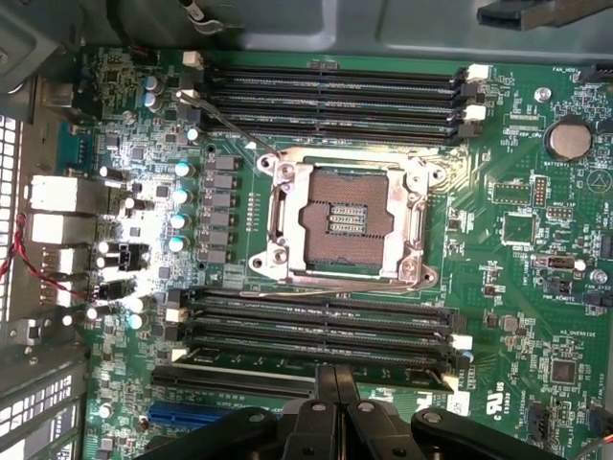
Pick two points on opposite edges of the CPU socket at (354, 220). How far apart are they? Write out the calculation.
Real span ≈ 8.3 cm
Opposite edges: (269, 214), (424, 226)
Span in pixels = √((424 − 269)² + (226 − 214)²) = 155 px
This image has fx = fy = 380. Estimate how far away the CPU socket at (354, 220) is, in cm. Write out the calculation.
Distance = focal length × real span ÷ span in pixels = 380 × 8.3 ÷ 155 = 20.3 cm
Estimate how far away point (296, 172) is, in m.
0.205
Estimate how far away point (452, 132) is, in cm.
19.8
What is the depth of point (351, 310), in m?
0.206
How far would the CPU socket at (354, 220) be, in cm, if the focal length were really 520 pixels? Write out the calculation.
Distance = focal length × real span ÷ span in pixels = 520 × 8.3 ÷ 155 = 27.8 cm
